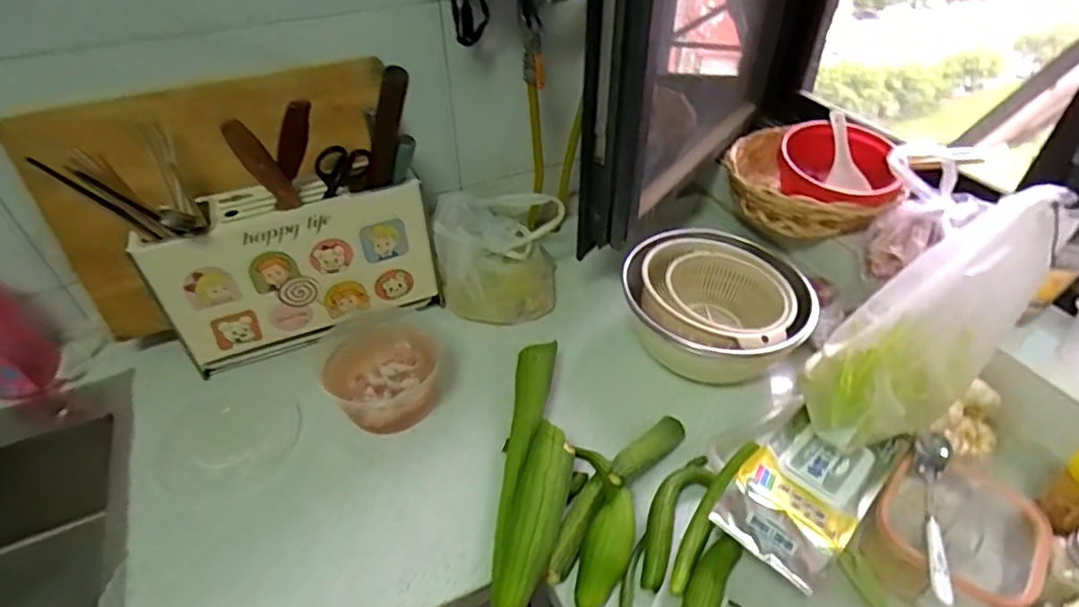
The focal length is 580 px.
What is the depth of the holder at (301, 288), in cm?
82.4
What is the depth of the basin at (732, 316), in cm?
83.9
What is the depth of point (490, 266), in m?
0.81
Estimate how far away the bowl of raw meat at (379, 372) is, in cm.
78.4
